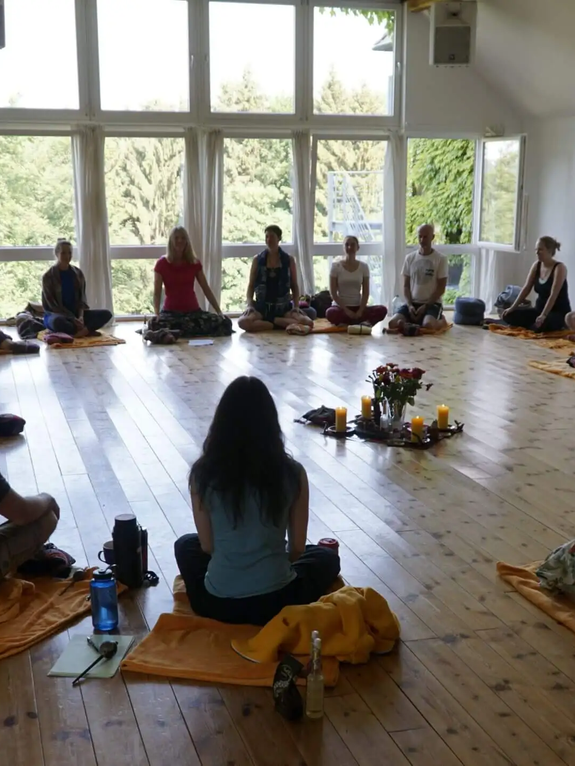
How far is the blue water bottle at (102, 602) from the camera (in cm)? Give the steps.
Edges: (102, 569), (106, 634)
Real size ≈ 21.5 cm
Apparent size = sqrt((106 - 102)^2 + (634 - 569)^2) = 65 px
Focal length ≈ 970 px
Distance from the camera = focal length * real size / apparent size = 970 * 21.5 / 65 = 320.8 cm
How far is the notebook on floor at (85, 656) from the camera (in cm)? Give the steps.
Edges: (48, 675), (134, 638)
Real size ≈ 29.2 cm
Apparent size = sqrt((134 - 48)^2 + (675 - 638)^2) = 94 px
Distance from the camera = focal length * real size / apparent size = 970 * 29.2 / 94 = 301.3 cm
